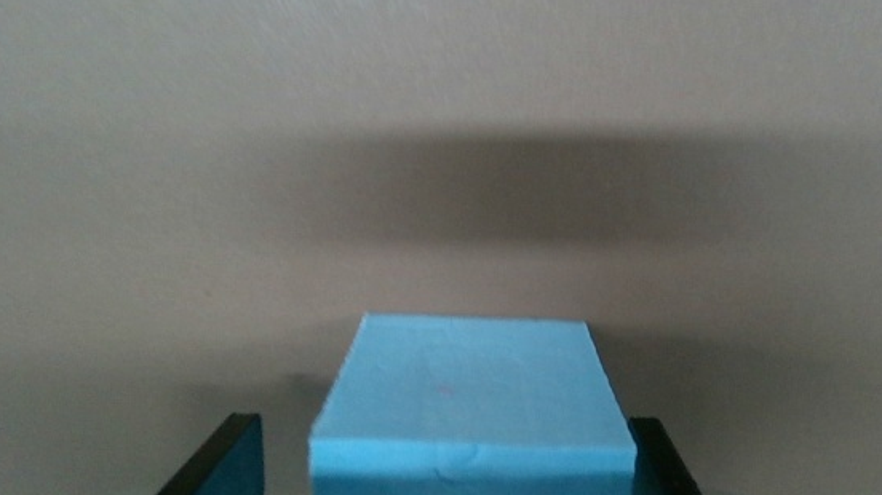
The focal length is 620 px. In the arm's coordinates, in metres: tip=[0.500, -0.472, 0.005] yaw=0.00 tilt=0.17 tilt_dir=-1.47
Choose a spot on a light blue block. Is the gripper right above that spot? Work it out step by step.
Light blue block: pixel (472, 444)
Where the gripper would land: (448, 407)
Offset right in the picture ≈ 0.008 m
Offset up in the picture ≈ 0.028 m (as if seen from straight overhead; perspective puts the point's pixel below the landing spot)
Picture right, in the arm's axes = (cos(yaw), sin(yaw)) = (cos(0.00), sin(0.00)) = (1.000, 0.000)
Picture up, in the arm's axes = (-sin(yaw), cos(yaw)) = (0.000, 1.000)
Move = offset right × picture right + offset up × picture up = 0.008 × (1.000, 0.000) + 0.028 × (0.000, 1.000) = (0.008, 0.028) m
Goal = tip + move = (0.500, -0.472) + (0.008, 0.028) = (0.508, -0.444) m
Distance to move = √(0.008² + 0.028²) = 0.029 m
Lined up (within 0.02 m)? 0.029 ≥ 0.02, so no
